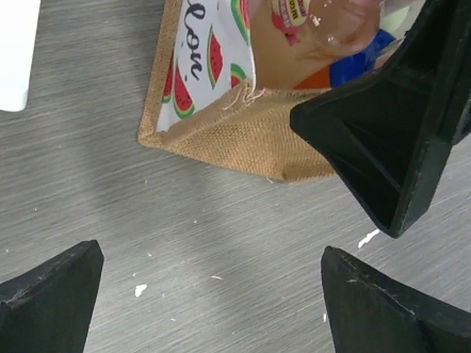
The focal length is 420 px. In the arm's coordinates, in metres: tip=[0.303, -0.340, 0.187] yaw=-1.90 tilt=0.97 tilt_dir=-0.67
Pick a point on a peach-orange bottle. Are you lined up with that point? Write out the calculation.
Peach-orange bottle: at (317, 14)
Going straight down, the gripper lands at: (108, 228)
Gap right in the image: about 0.051 m
Gap up in the image: about 0.098 m
Image right, in the arm's axes = (cos(yaw), sin(yaw)) = (cos(-1.90), sin(-1.90)) = (-0.323, -0.946)
Image up, in the arm's axes = (-sin(yaw), cos(yaw)) = (0.946, -0.323)
Move = gap right * image right + gap up * image up = 0.051 * (-0.323, -0.946) + 0.098 * (0.946, -0.323) = (0.076, -0.080) m
Target = tip + move = (0.303, -0.340) + (0.076, -0.080) = (0.379, -0.420) m
Distance to move = sqrt(0.076^2 + (-0.080)^2) = 0.110 m
Lined up (within 0.02 m)? 0.110 >= 0.02, so no
